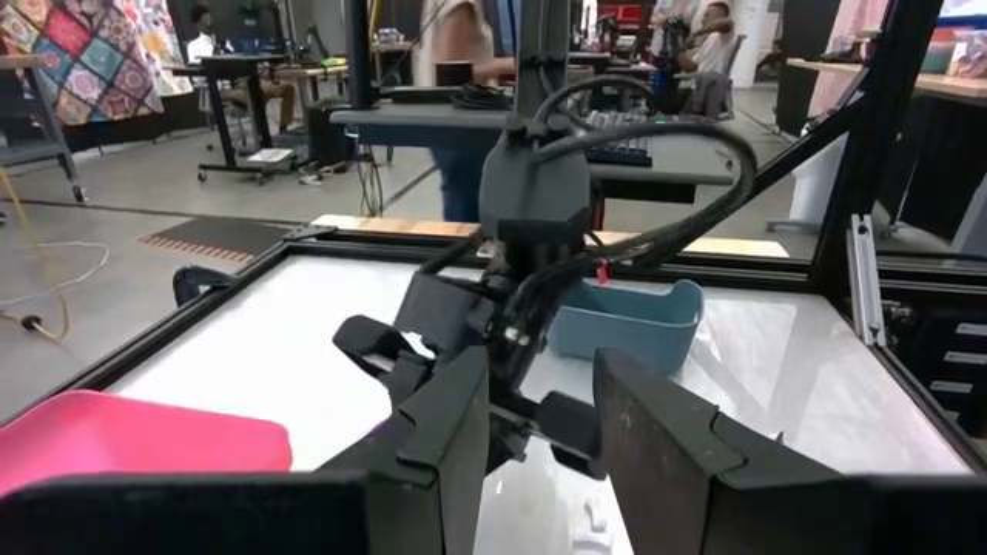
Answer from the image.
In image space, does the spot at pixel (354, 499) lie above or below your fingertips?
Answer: Below
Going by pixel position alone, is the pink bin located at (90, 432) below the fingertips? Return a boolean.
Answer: True
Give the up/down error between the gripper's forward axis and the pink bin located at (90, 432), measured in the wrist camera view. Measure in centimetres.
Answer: 16.4 cm down
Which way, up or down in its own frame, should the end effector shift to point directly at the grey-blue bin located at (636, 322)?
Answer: Down
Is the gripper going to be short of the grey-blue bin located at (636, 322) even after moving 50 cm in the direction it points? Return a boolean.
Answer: False
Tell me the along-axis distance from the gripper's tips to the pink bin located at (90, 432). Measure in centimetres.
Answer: Approximately 19.5 cm
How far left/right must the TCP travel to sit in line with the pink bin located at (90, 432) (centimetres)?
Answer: 30.0 cm left
